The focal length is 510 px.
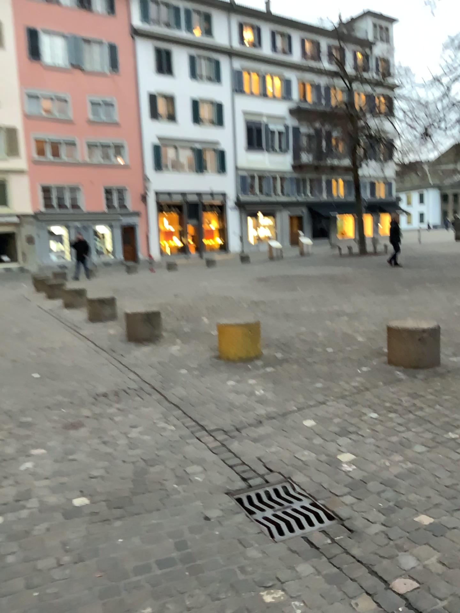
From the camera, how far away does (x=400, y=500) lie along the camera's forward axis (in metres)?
2.56

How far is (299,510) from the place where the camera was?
2561mm

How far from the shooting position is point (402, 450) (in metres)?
3.10

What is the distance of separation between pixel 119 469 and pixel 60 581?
1003 millimetres

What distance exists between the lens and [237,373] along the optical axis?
4.84m

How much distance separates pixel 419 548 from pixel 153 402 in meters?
2.57

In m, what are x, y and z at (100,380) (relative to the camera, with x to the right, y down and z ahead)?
(-1.23, 0.77, 4.87)

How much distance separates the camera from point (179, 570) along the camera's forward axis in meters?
2.09

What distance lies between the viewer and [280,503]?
2.64 metres

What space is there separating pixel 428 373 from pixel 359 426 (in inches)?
51.9

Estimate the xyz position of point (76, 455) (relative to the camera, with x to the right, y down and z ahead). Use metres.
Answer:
(-0.97, 0.98, 3.24)

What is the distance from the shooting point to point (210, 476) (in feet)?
9.64

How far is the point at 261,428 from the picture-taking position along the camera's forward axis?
361cm

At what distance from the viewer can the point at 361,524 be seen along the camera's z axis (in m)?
2.40

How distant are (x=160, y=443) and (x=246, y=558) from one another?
1361 mm

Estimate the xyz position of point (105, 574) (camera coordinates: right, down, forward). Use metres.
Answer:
(-0.50, 1.12, 2.07)
